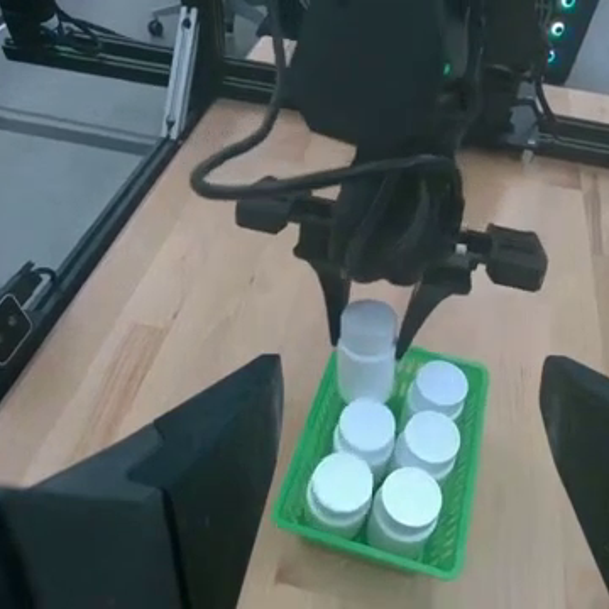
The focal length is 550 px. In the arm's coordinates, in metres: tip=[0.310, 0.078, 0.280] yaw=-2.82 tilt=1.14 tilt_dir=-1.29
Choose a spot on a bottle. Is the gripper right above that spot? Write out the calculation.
Bottle: pixel (405, 510)
Going straight down, the gripper lands: below the image
Error right in the image: about 0.034 m
Error up in the image: about 0.074 m
Image right, in the arm's axes = (cos(yaw), sin(yaw)) = (cos(-2.82), sin(-2.82)) = (-0.949, -0.316)
Image up, in the arm's axes = (-sin(yaw), cos(yaw)) = (0.316, -0.949)
Move = error right * image right + error up * image up = 0.034 * (-0.949, -0.316) + 0.074 * (0.316, -0.949) = (-0.009, -0.081) m
New position = tip + move = (0.310, 0.078) + (-0.009, -0.081) = (0.301, -0.003) m
Length of the move = sqrt((-0.009)^2 + (-0.081)^2) = 0.081 m
Lined up (within 0.02 m)? 0.081 >= 0.02, so no
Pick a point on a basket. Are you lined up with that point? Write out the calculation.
Basket: pixel (438, 564)
Going straight down, the gripper lands: below the image
Error right in the image: about 0.057 m
Error up in the image: about 0.054 m
Image right, in the arm's axes = (cos(yaw), sin(yaw)) = (cos(-2.82), sin(-2.82)) = (-0.949, -0.316)
Image up, in the arm's axes = (-sin(yaw), cos(yaw)) = (0.316, -0.949)
Move = error right * image right + error up * image up = 0.057 * (-0.949, -0.316) + 0.054 * (0.316, -0.949) = (-0.037, -0.069) m
New position = tip + move = (0.310, 0.078) + (-0.037, -0.069) = (0.273, 0.009) m
Length of the move = sqrt((-0.037)^2 + (-0.069)^2) = 0.078 m
Lined up (within 0.02 m)? 0.078 >= 0.02, so no
